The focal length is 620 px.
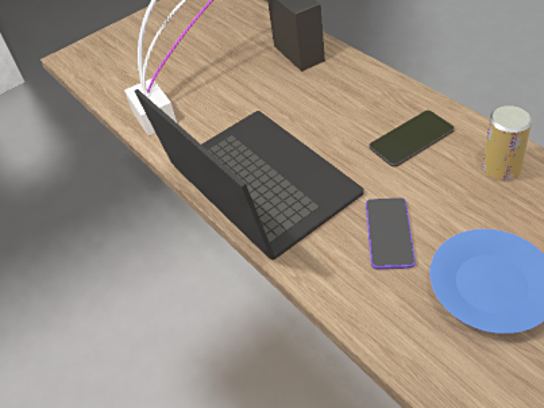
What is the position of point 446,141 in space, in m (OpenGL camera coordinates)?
(0.331, 0.120, -1.167)

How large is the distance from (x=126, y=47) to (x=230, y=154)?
1.688ft

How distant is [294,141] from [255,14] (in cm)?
50.8

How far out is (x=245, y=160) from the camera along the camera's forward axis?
1.183 m

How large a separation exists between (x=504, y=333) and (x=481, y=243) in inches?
6.34

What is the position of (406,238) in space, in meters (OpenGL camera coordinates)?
(0.221, -0.055, -1.021)

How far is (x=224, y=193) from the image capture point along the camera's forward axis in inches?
39.10

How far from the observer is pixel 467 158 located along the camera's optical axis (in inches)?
44.53

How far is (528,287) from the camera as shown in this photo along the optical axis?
0.941 meters

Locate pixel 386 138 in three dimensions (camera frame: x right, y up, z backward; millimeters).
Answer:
(220, 127, -1180)

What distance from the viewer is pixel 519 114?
1017 mm

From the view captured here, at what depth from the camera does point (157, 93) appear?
1.275 m

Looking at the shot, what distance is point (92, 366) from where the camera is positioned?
1.923m

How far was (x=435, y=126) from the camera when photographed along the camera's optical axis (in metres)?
1.186

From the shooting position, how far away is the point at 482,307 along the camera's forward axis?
0.929 metres
